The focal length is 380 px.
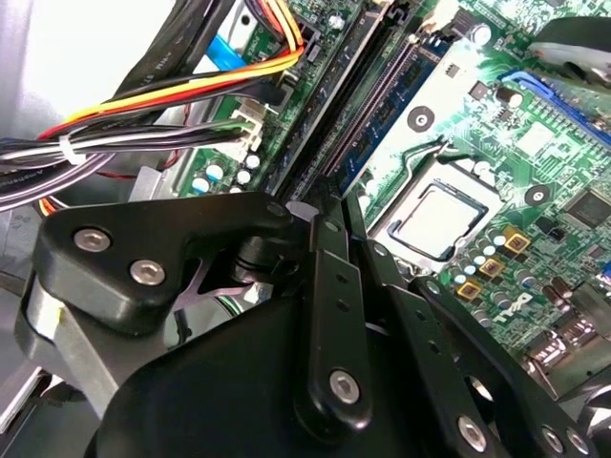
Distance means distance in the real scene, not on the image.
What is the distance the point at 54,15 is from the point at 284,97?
0.112 m

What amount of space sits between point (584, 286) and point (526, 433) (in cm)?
17.9

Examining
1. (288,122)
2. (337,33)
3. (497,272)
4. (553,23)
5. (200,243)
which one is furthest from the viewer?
(497,272)

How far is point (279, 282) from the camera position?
115 millimetres

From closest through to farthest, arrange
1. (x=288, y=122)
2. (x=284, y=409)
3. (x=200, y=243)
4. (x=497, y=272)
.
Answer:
(x=284, y=409) < (x=200, y=243) < (x=288, y=122) < (x=497, y=272)

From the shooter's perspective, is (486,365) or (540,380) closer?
(486,365)

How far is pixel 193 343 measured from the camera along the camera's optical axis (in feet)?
0.227

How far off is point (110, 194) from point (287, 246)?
0.439ft

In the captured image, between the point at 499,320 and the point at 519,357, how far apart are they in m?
0.038

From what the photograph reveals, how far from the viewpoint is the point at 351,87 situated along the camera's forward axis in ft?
0.512

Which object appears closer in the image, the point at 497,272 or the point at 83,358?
the point at 83,358

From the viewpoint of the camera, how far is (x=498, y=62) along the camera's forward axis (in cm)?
15.5

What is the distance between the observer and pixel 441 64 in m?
0.146

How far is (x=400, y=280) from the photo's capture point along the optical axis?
11.9cm

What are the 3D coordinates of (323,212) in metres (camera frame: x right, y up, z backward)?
(0.007, 0.005, -0.143)

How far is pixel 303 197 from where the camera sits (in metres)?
0.183

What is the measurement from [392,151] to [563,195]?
0.092 metres

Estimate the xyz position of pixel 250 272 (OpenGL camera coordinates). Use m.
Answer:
(-0.016, -0.014, -0.113)

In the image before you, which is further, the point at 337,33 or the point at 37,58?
the point at 37,58

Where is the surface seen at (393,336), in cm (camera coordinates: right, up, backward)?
(2.2, -2.7, -9.2)

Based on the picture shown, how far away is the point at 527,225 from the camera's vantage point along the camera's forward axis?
0.647 feet

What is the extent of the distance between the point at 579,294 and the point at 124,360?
245mm

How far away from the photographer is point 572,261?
8.24 inches
